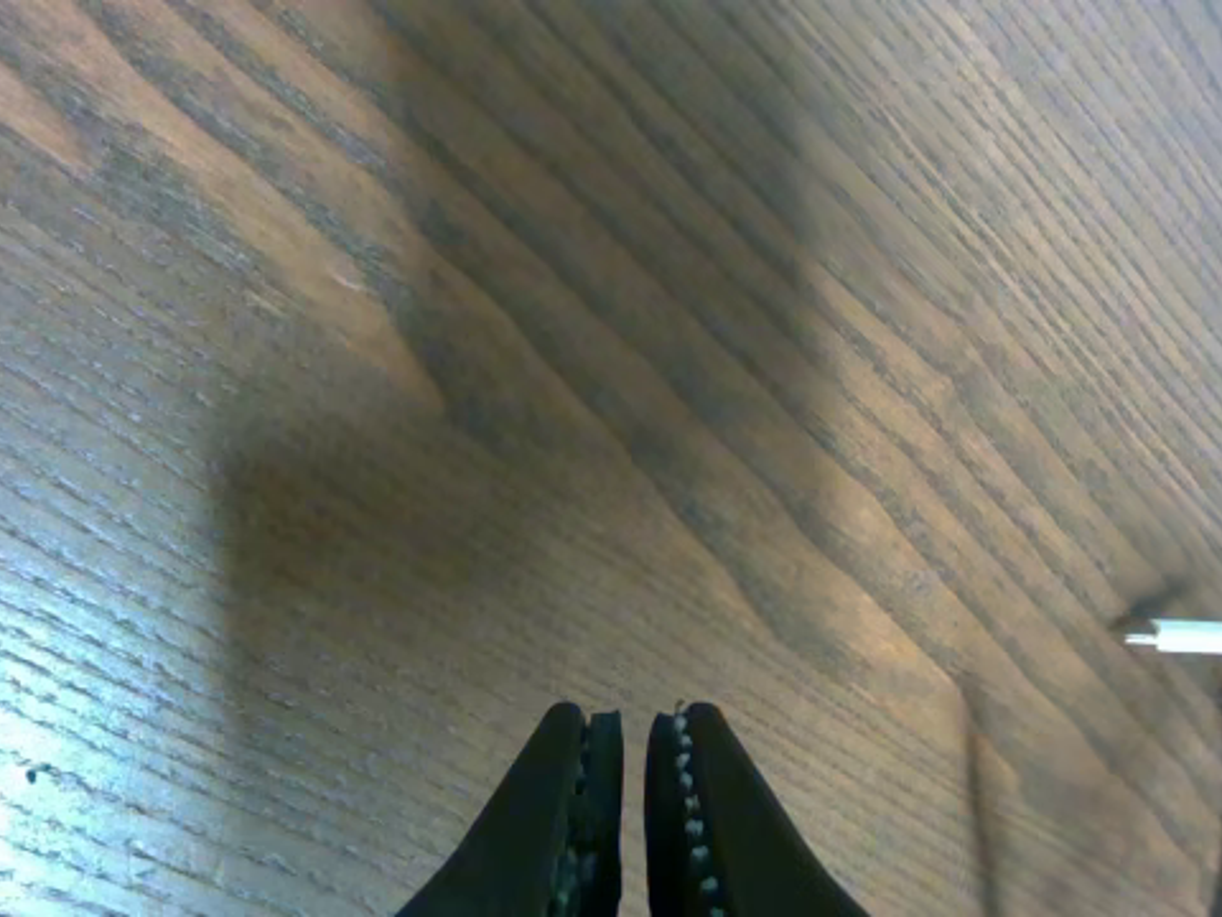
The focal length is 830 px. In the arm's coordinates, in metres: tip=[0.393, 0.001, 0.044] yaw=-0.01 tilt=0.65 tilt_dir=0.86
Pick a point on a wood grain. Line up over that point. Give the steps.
Wood grain: pixel (459, 360)
Going straight down, the gripper lands at: (494, 657)
Gap right in the image: about -0.008 m
Gap up in the image: about 0.051 m
Image right, in the arm's axes = (cos(yaw), sin(yaw)) = (cos(-0.01), sin(-0.01)) = (1.000, -0.010)
Image up, in the arm's axes = (-sin(yaw), cos(yaw)) = (0.010, 1.000)
Move = gap right * image right + gap up * image up = -0.008 * (1.000, -0.010) + 0.051 * (0.010, 1.000) = (-0.007, 0.051) m
Target = tip + move = (0.393, 0.001) + (-0.007, 0.051) = (0.386, 0.052) m
Distance to move = sqrt((-0.007)^2 + 0.051^2) = 0.051 m
Lined up before moving (within 0.02 m)? 0.051 >= 0.02, so no
